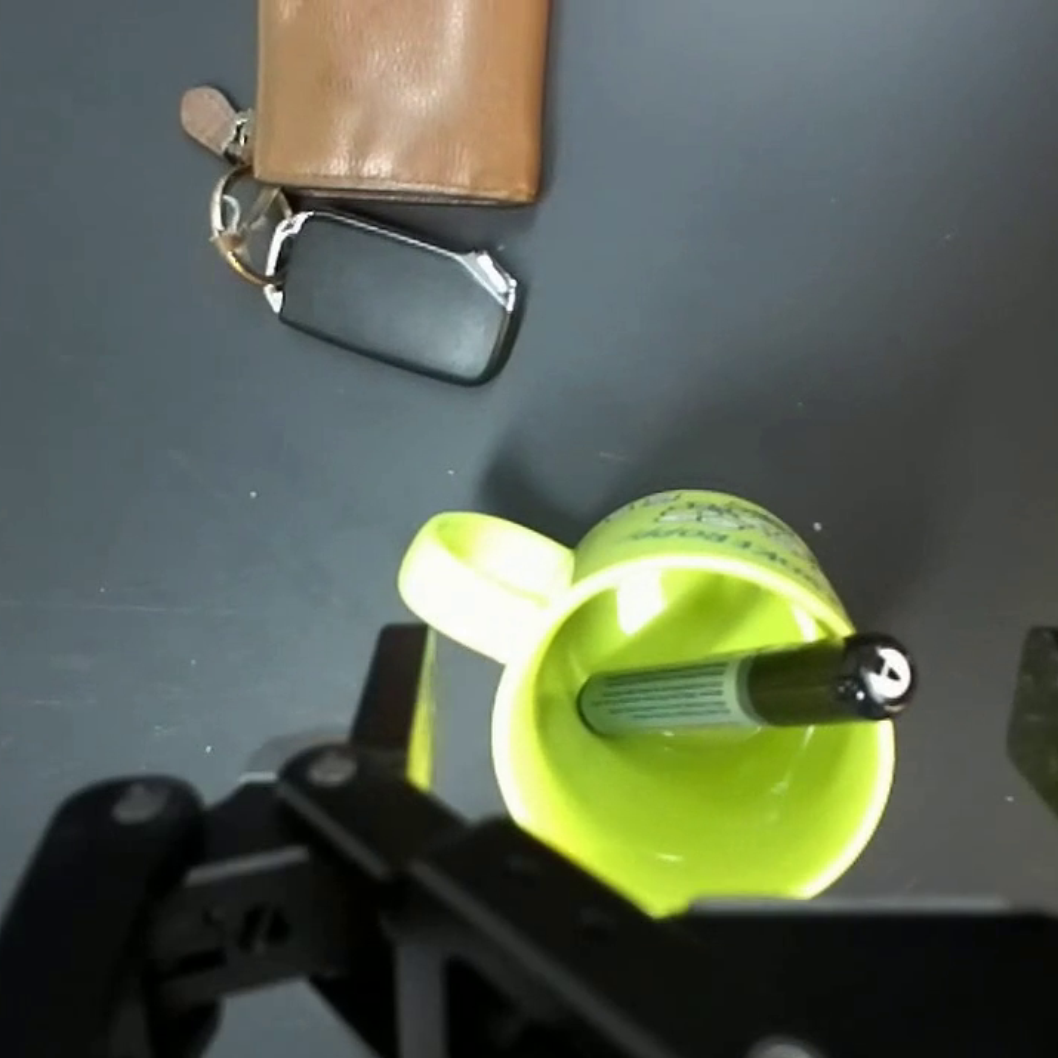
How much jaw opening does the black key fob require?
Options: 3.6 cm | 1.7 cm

3.6 cm

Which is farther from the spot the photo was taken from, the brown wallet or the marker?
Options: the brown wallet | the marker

the brown wallet

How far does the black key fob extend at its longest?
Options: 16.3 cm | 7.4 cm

7.4 cm

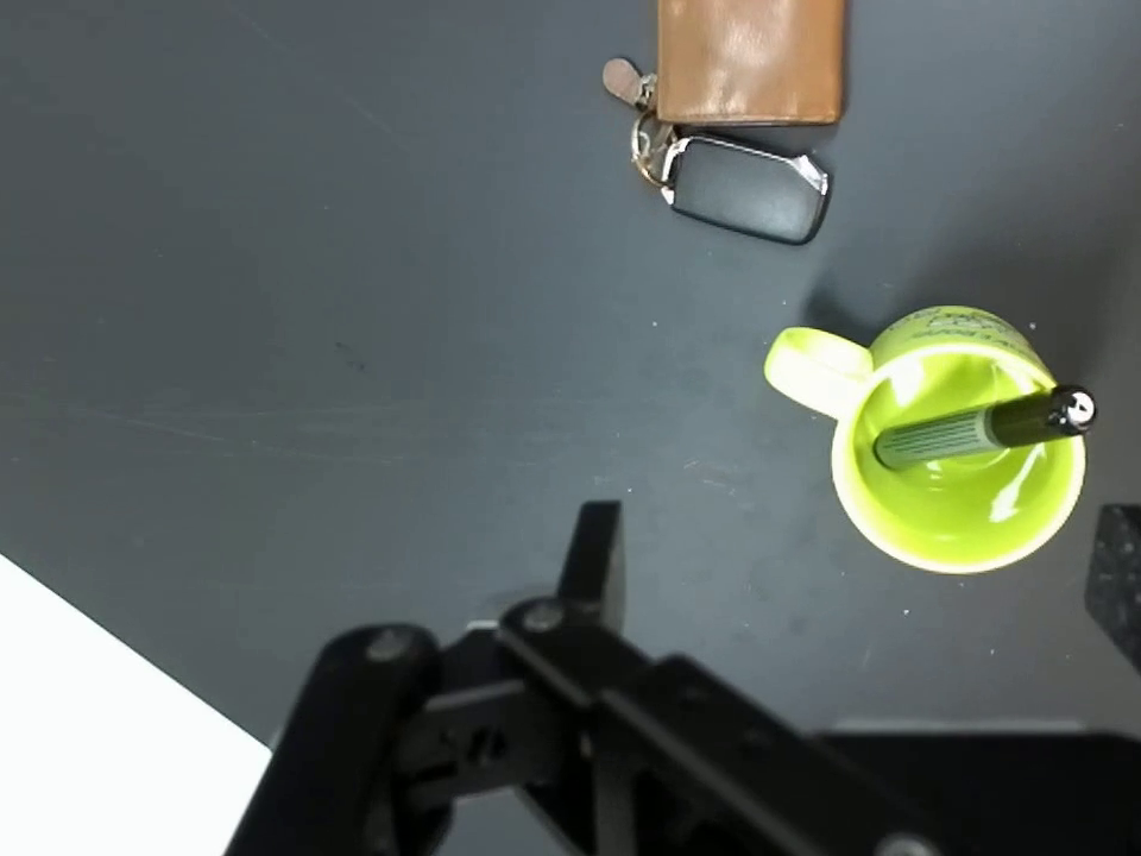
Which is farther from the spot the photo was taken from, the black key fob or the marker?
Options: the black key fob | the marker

the black key fob

